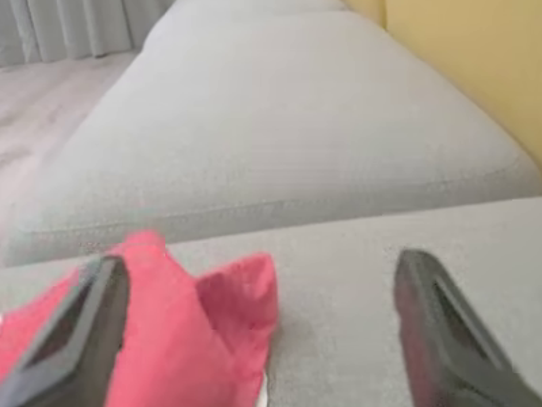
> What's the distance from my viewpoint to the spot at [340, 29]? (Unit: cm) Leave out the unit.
129.8
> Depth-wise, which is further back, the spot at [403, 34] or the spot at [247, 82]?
spot at [403, 34]
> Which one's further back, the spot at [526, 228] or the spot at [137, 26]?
spot at [137, 26]
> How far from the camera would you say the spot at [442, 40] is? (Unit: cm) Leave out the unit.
110.5
